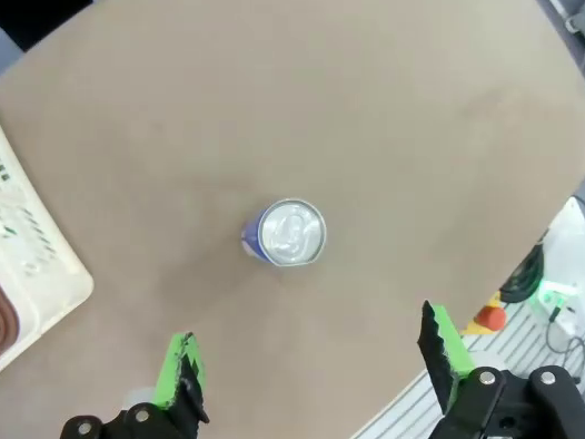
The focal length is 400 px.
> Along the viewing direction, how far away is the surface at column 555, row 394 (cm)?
8.6 cm
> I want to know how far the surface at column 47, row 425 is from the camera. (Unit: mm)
354 mm
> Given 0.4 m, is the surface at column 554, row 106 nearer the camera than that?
Nope
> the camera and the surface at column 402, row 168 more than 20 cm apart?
Yep
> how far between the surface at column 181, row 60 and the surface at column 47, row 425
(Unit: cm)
45.2 cm
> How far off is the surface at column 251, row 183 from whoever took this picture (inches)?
17.6 in
